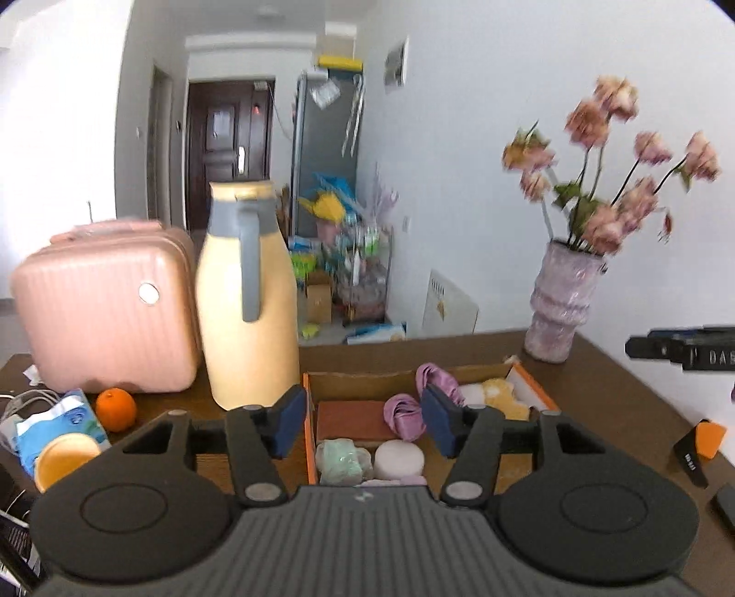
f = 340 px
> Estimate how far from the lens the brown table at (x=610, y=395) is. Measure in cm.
54.1 cm.
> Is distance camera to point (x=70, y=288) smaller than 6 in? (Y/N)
N
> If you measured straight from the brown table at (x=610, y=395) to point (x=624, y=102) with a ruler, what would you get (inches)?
Around 21.0 in.
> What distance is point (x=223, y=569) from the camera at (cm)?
3.5 cm, roughly.
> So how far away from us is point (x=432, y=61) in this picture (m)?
Its depth is about 1.428 m.
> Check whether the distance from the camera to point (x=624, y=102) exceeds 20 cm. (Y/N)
Y
